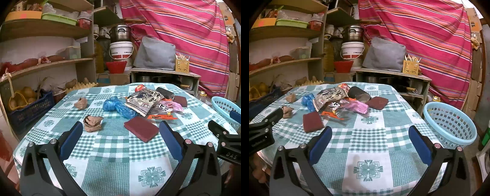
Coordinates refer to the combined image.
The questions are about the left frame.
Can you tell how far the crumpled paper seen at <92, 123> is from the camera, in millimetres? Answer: approximately 220 mm
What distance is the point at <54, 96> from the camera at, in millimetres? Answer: approximately 515 mm
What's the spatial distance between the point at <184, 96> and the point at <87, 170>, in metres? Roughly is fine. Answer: approximately 0.49 m
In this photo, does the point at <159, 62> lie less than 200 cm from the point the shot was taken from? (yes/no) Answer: yes
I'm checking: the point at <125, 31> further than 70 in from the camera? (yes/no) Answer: no
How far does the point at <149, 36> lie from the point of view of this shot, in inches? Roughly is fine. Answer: approximately 39 in
